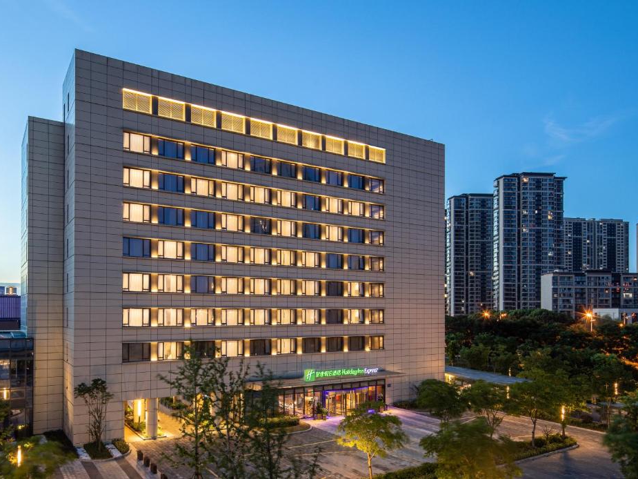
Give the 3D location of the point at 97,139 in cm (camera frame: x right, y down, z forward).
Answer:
(-2125, -957, 4984)

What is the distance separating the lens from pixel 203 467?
983 inches

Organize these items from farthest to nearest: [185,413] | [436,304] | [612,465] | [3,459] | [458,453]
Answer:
[436,304]
[612,465]
[458,453]
[185,413]
[3,459]

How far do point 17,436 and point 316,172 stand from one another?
4194cm

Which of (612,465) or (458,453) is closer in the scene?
(458,453)

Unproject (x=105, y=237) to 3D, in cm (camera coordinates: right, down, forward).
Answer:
(-2050, -24, 4997)

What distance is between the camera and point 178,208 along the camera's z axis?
53.7 metres

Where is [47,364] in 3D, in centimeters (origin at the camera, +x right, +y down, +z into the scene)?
(-2735, 1255, 5237)

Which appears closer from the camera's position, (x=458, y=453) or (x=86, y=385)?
(x=458, y=453)

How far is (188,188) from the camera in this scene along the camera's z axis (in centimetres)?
5453

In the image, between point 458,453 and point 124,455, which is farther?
point 124,455

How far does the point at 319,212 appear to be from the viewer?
63.5 meters

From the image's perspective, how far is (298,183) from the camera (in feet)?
204

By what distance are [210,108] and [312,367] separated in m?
31.9

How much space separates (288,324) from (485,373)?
33.0 meters

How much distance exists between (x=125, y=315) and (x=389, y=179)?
124ft

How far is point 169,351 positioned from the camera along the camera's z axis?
5246cm

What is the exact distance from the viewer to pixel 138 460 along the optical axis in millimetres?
43026

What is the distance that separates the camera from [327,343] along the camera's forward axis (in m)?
63.9

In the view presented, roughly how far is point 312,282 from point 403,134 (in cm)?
2485

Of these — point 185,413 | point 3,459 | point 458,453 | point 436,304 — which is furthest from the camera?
point 436,304

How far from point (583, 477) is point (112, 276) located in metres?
44.0

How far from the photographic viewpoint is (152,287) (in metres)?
52.2
